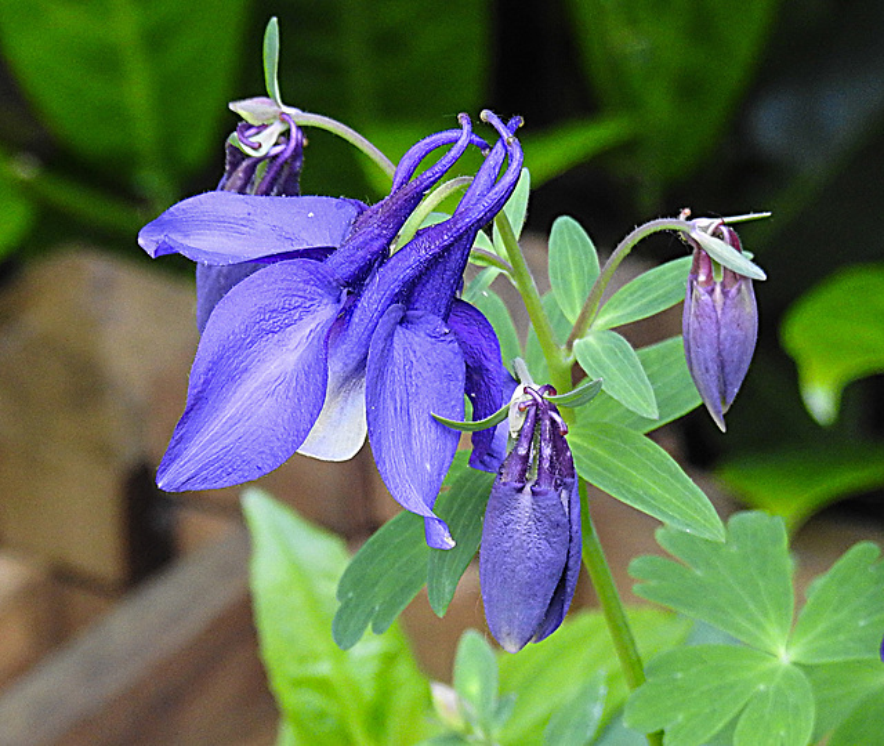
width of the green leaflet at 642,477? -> 0.9 cm.
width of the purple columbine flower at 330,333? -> 4.4 cm.
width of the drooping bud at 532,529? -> 1.2 cm.
